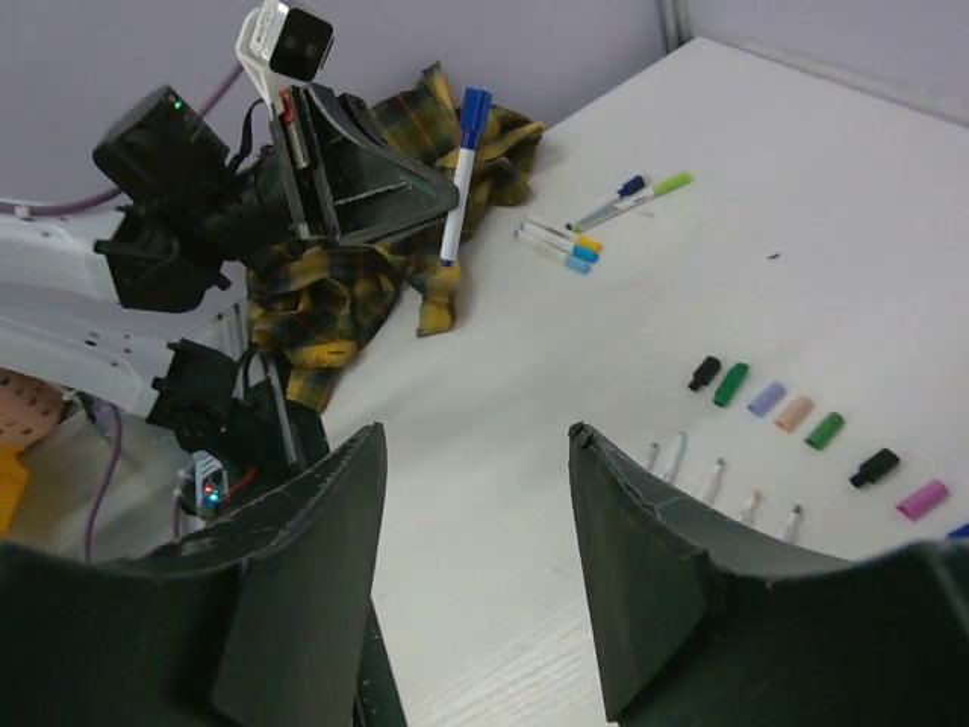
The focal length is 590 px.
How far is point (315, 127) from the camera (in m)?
0.362
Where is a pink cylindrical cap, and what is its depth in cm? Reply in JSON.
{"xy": [930, 496], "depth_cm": 38.0}
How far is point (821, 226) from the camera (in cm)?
55.3
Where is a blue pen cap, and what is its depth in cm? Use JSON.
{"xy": [573, 264], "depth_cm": 64.5}
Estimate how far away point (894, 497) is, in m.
0.394
